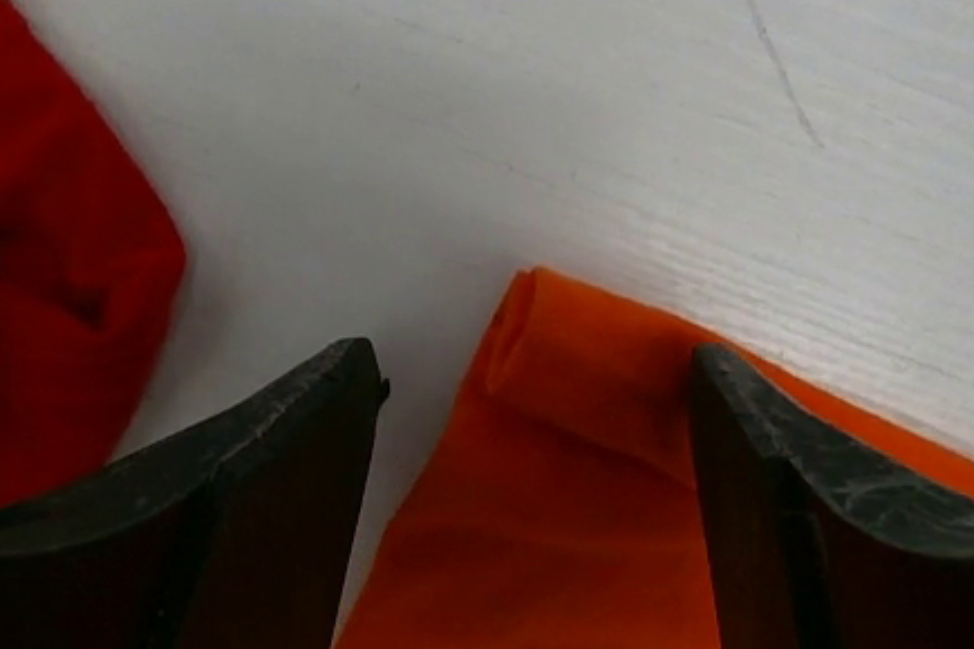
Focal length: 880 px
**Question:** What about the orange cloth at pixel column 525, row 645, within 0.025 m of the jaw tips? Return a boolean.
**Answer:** False

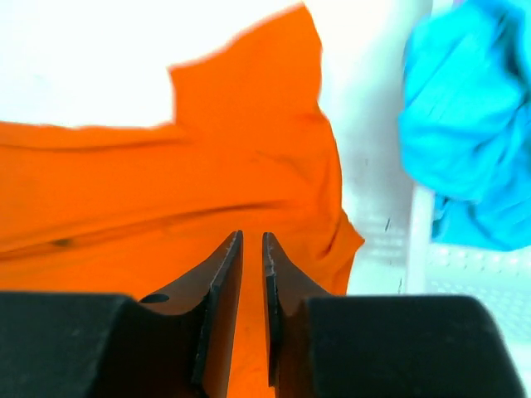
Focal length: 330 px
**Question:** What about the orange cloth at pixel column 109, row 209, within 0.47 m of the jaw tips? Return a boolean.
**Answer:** True

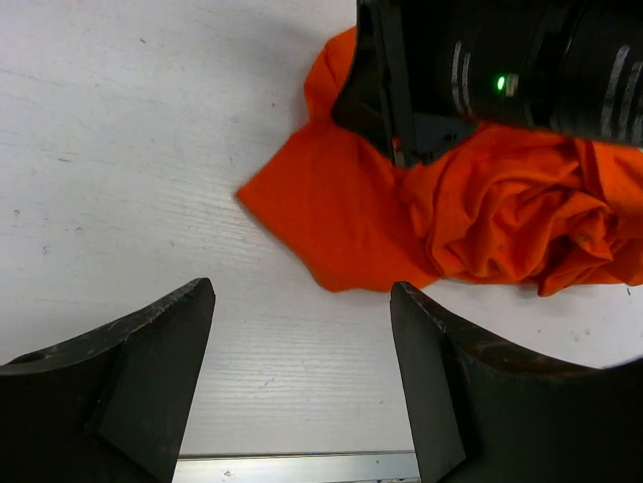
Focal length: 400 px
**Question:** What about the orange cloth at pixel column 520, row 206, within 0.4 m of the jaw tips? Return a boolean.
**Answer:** True

